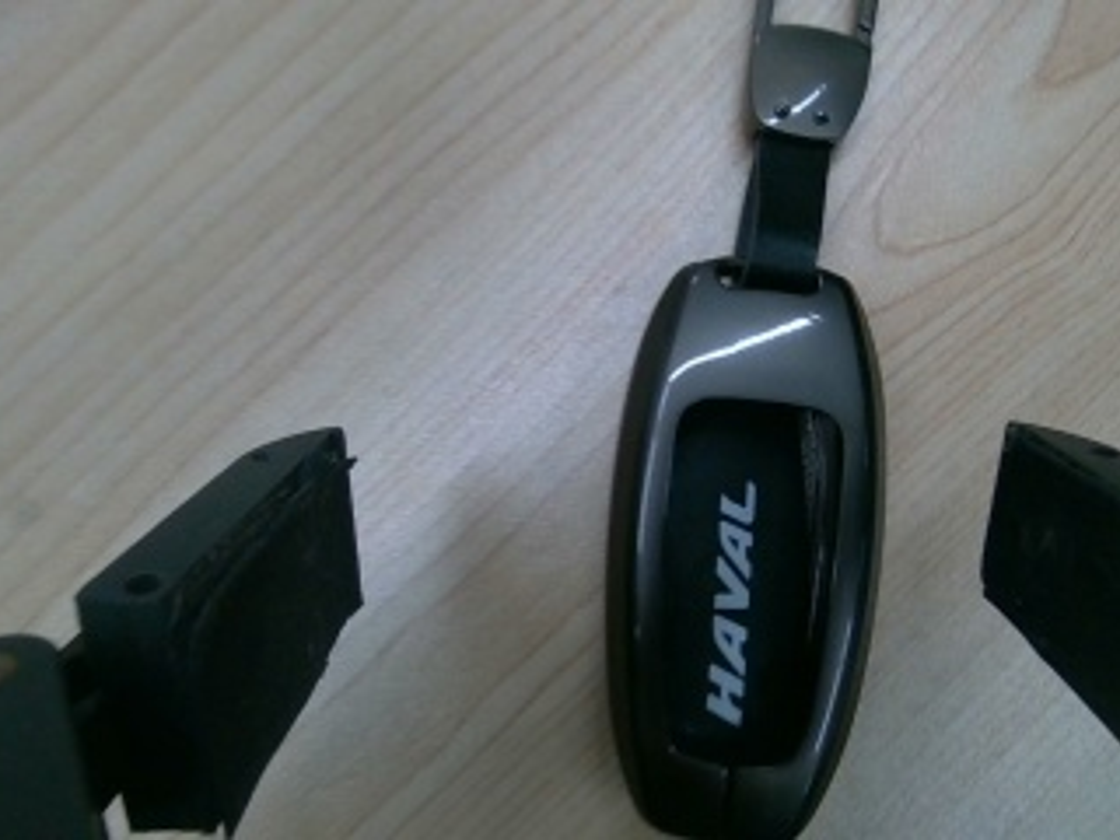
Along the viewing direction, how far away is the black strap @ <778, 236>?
4.8 inches.
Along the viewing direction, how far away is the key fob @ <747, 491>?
4.5 inches.
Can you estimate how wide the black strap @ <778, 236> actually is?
0.5 inches.
